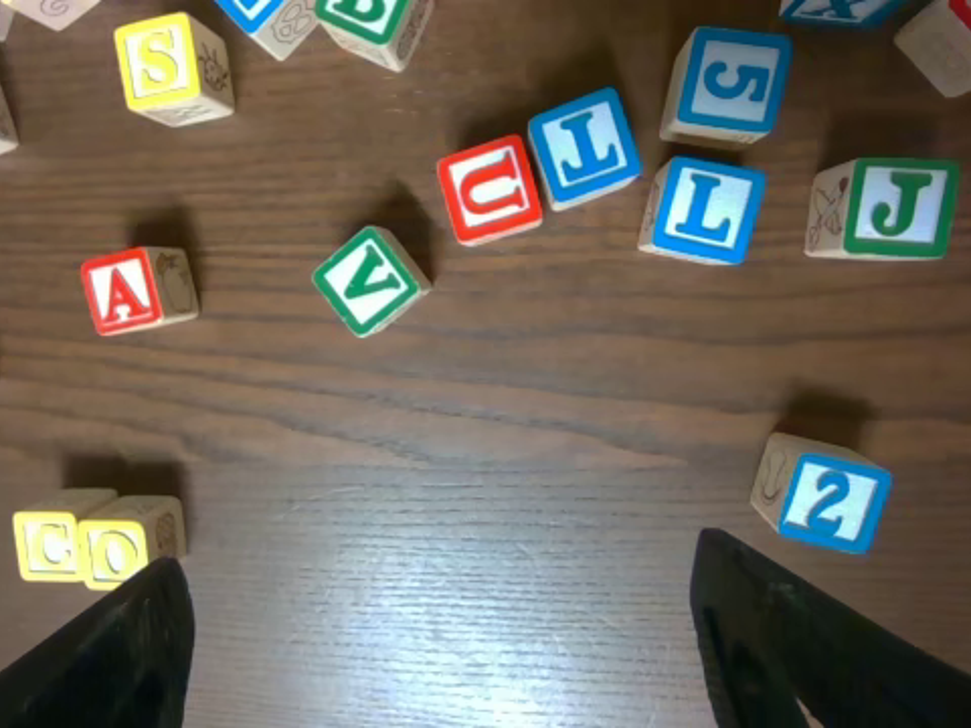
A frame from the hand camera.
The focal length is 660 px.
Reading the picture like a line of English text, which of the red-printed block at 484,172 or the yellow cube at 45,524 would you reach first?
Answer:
The yellow cube.
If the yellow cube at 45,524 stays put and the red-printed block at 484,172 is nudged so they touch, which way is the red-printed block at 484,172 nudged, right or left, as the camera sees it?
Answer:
Left.
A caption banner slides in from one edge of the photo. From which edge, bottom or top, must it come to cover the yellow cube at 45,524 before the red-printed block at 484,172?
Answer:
Bottom.
